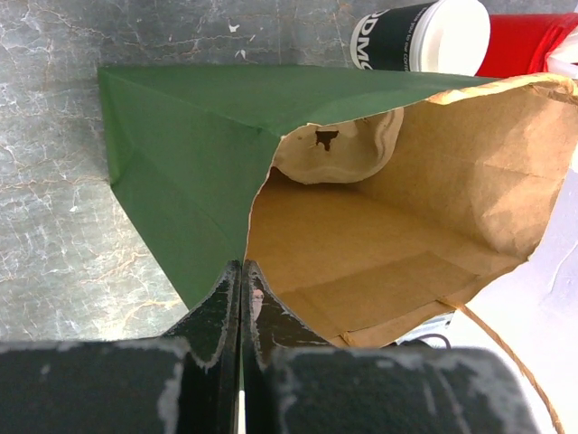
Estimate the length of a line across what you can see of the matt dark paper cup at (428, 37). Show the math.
Real size ≈ 13.3 cm
Endpoints: (352, 37), (489, 37)
Size in the image = 489 − 352 = 137 px
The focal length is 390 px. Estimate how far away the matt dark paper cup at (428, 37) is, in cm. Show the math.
Distance = focal length × real size / size in the image = 390 × 13.3 / 137 = 37.9 cm
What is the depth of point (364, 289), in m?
0.233
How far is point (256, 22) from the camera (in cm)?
37.9
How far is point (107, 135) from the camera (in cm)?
33.6
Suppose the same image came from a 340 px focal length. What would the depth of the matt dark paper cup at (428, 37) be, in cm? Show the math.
Distance = focal length × real size / size in the image = 340 × 13.3 / 137 = 33.0 cm
